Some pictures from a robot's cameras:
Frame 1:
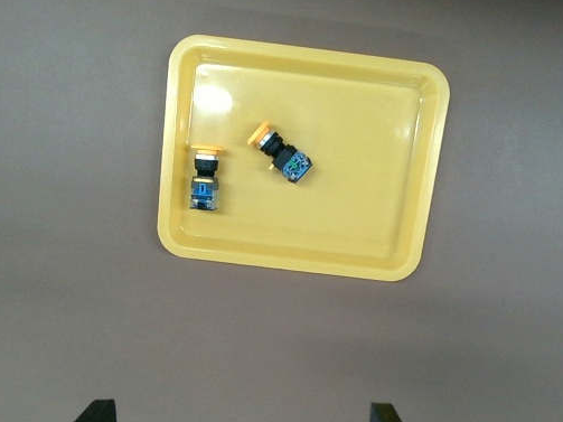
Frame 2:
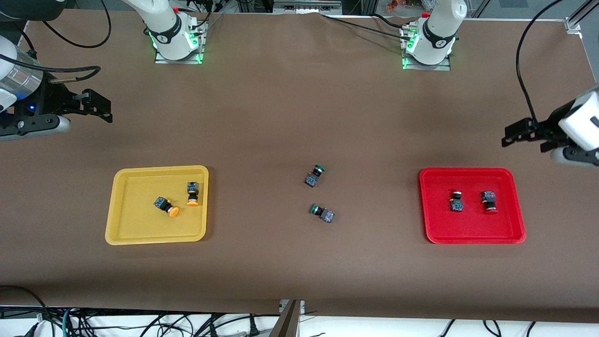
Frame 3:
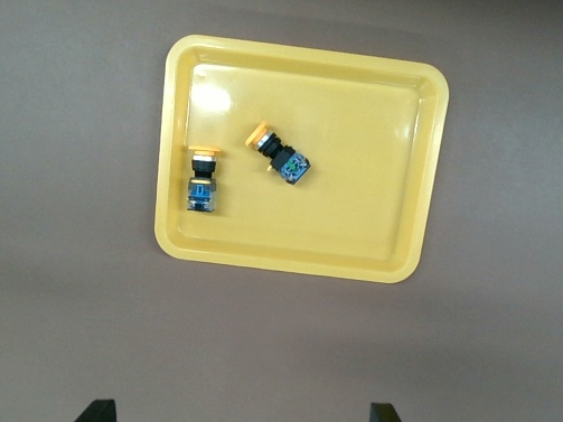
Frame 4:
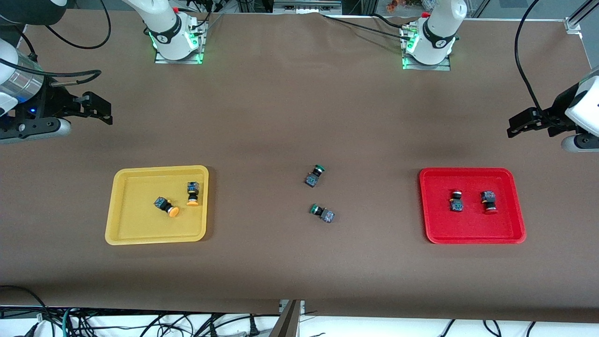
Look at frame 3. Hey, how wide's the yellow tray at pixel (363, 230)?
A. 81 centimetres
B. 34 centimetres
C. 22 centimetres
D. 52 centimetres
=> B. 34 centimetres
